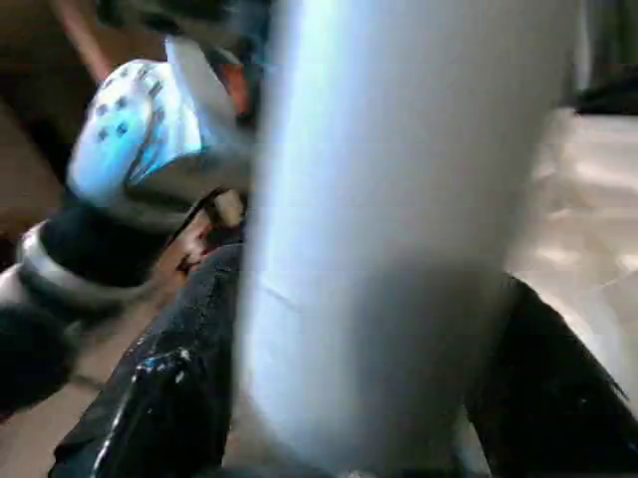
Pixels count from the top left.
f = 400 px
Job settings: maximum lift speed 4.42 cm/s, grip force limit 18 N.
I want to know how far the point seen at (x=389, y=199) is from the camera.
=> 5.0 centimetres
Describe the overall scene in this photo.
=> A thick, pale cylindrical object fills the middle of a blurry close-up view. Shiny black material lies on both sides of its lower end, and a white and dark robot-like part is at the left. The right side shows a bright, glossy pale surface, while the upper left is dim and brownish.
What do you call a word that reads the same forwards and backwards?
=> A palindrome
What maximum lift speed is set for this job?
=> 4.42 cm/s
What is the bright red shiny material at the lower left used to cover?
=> The shiny material there is black, not red.
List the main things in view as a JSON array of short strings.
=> ["thick pale cylindrical object", "white robot part with dark dots", "dark arm section with a pale band", "shiny black material", "pale glossy surface"]
